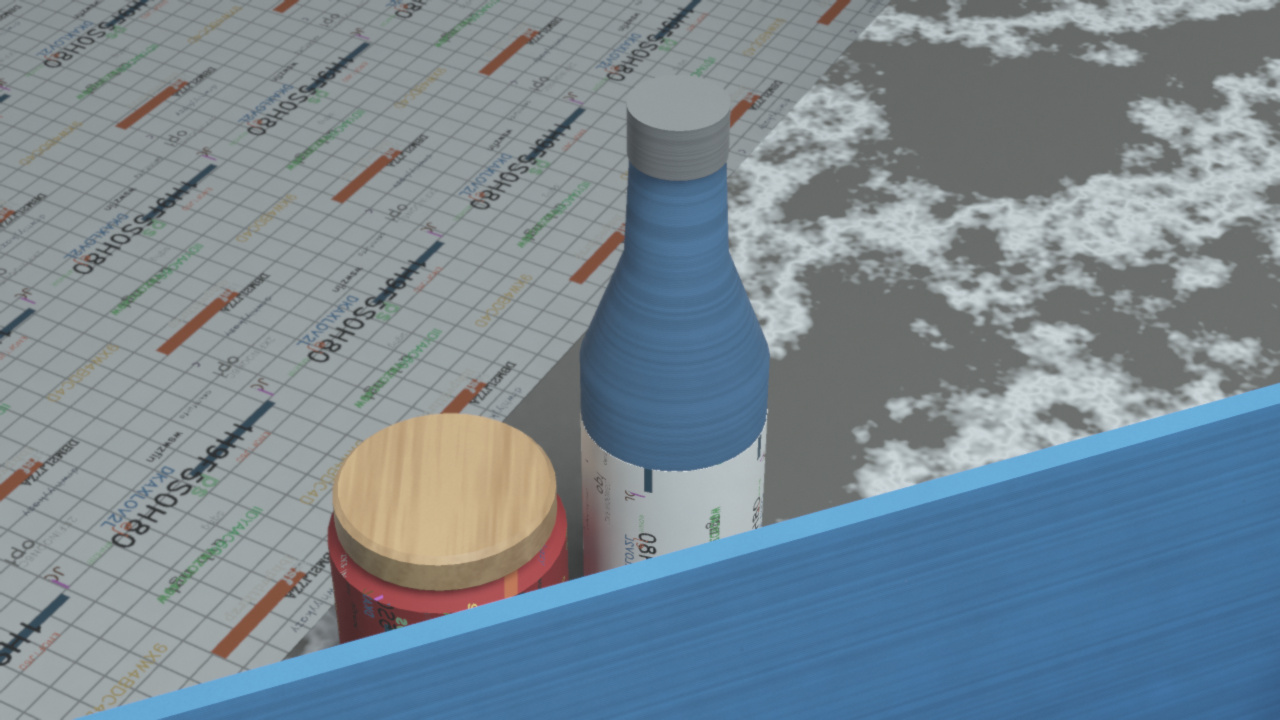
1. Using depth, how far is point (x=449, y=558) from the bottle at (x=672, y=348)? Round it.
10 centimetres
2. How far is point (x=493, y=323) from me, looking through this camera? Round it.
225 centimetres
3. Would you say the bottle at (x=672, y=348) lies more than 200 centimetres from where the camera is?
nope
